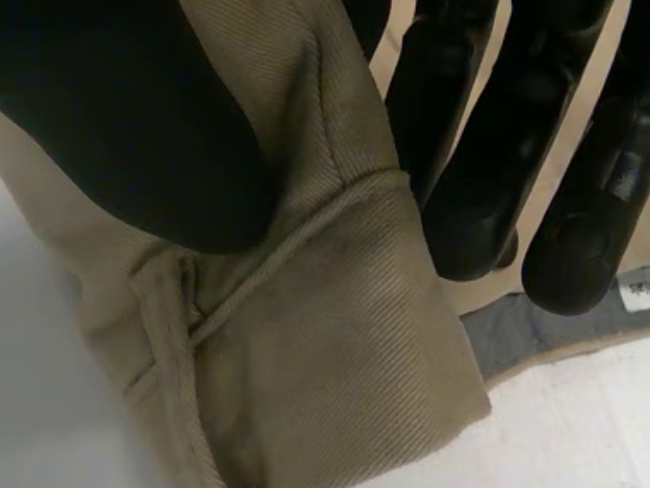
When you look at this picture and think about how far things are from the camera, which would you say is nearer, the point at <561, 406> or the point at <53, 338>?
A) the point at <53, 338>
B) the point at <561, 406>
A)
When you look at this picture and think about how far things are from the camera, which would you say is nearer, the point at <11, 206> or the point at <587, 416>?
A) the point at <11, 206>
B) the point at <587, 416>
A)
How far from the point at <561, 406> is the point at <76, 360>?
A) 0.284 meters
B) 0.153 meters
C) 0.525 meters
B)
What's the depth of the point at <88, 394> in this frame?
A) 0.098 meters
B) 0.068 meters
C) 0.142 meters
C)
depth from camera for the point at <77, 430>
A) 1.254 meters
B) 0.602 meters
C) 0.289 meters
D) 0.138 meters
D)
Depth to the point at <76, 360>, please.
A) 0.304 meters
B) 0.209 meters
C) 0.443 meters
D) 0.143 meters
D)
